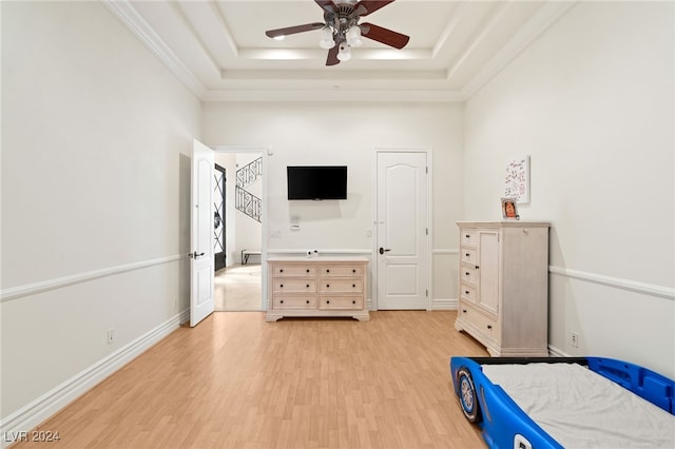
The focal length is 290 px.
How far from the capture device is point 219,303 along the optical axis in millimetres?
4898

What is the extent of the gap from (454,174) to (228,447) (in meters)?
4.31

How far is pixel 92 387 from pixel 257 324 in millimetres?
1803

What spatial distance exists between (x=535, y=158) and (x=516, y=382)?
2.20 meters

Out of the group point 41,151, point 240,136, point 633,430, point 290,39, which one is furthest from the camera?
point 240,136

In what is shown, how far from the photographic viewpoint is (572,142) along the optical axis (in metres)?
2.56

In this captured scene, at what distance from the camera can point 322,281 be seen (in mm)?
4078

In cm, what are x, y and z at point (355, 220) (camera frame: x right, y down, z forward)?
(28, -6, 452)

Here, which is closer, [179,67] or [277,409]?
[277,409]

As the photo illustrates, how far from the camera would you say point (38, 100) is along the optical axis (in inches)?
76.8

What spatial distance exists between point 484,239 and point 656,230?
51.5 inches

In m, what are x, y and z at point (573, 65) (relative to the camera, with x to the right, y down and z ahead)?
(2.04, -1.37, 2.54)

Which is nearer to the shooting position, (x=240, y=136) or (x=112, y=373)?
(x=112, y=373)

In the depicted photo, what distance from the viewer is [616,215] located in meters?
2.15

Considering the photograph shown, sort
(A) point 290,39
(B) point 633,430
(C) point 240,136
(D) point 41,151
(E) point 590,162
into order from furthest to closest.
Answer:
1. (C) point 240,136
2. (A) point 290,39
3. (E) point 590,162
4. (D) point 41,151
5. (B) point 633,430

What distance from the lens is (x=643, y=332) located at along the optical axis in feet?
6.48

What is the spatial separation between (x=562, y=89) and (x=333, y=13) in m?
2.14

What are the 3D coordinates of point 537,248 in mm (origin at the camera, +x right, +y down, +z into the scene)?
(1879, 223, 2758)

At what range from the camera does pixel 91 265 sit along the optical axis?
2391 millimetres

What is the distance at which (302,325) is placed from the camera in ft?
12.8

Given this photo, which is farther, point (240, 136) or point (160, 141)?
point (240, 136)

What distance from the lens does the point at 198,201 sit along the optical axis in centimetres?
388

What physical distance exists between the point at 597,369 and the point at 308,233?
3.46m
